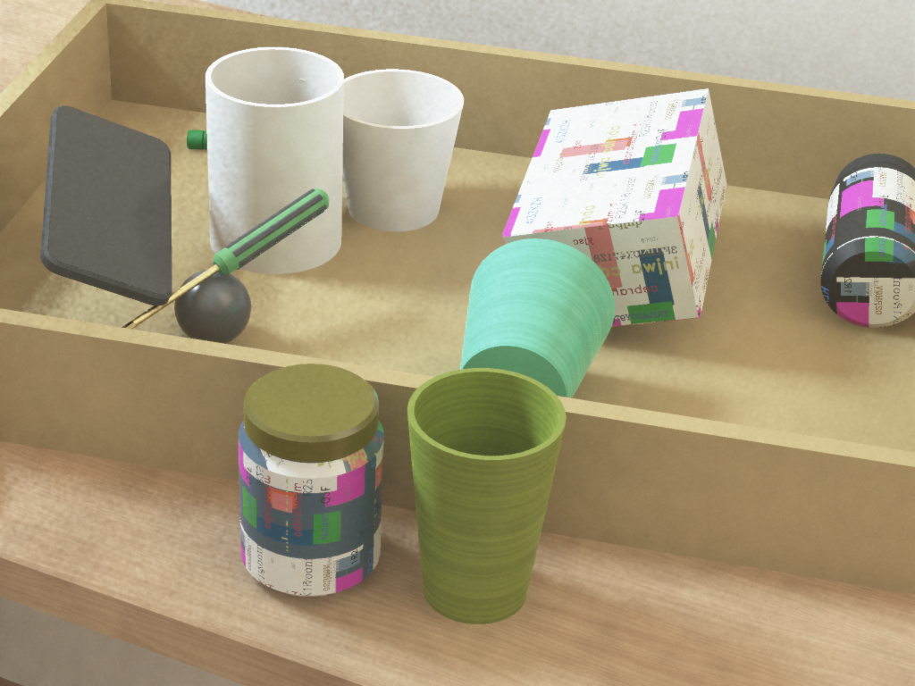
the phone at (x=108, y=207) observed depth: 1068 mm
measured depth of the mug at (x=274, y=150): 1104 mm
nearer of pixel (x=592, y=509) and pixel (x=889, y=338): Pixel (x=592, y=509)
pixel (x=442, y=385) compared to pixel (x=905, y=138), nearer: Pixel (x=442, y=385)
